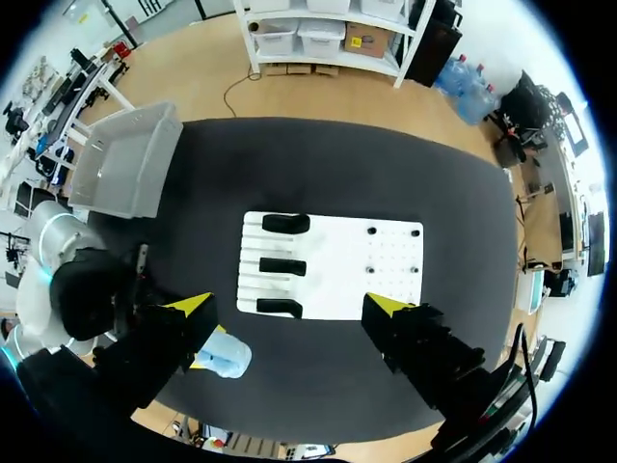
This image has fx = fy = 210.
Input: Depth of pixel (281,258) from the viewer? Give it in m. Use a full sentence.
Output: In this image, the depth of pixel (281,258) is roughly 0.301 m.
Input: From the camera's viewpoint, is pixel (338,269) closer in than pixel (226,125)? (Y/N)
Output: Y
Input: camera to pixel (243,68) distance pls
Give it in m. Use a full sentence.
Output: Along the camera's viewing axis, pixel (243,68) is 1.324 m out.
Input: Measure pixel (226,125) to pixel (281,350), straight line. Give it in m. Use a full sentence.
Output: Going straight from pixel (226,125) to pixel (281,350) covers 0.422 m.
